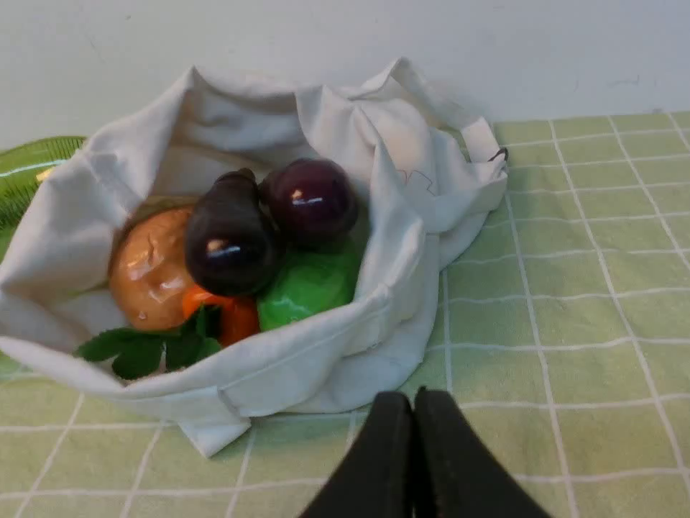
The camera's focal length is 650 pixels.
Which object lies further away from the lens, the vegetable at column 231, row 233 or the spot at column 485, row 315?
The spot at column 485, row 315
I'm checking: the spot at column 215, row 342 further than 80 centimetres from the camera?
No
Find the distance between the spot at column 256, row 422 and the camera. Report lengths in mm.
329 millimetres
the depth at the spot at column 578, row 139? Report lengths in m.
0.53 metres
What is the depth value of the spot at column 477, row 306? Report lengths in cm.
39 centimetres
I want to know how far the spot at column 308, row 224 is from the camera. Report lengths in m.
0.33 metres
